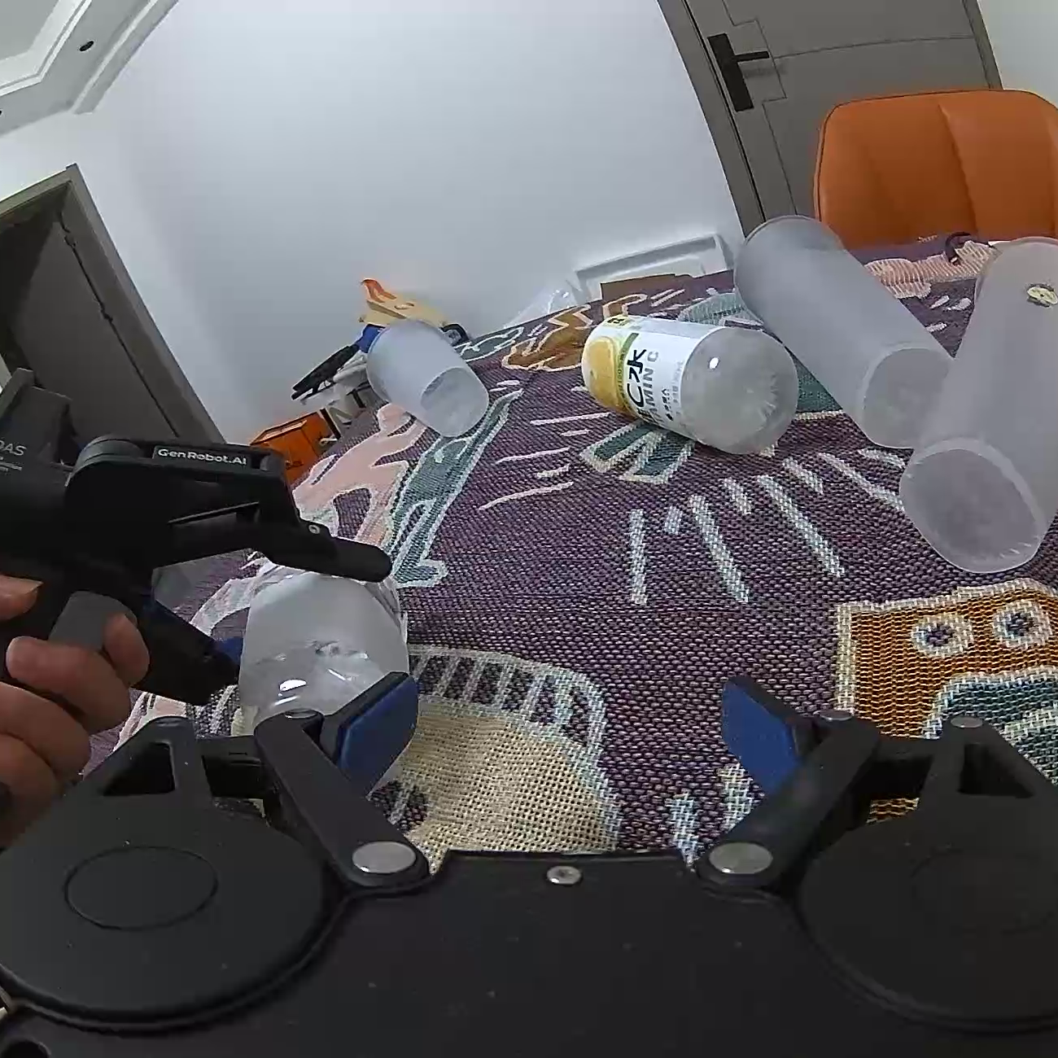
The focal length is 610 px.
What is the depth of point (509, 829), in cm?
18.2
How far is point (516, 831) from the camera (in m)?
0.180
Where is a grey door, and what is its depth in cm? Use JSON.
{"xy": [830, 58], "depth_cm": 109.8}
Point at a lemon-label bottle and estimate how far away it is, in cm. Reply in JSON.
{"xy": [684, 382], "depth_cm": 27.4}
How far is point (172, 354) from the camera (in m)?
2.338
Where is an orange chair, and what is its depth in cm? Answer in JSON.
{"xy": [977, 163], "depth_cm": 54.5}
